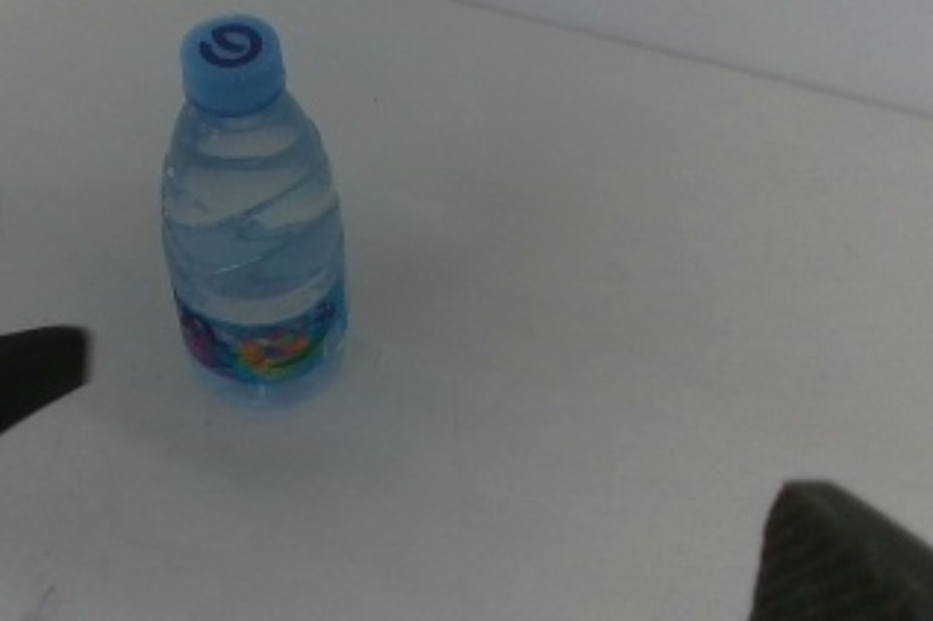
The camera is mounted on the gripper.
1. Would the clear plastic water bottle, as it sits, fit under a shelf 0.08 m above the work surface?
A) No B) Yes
A
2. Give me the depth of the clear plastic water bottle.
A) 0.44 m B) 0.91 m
A
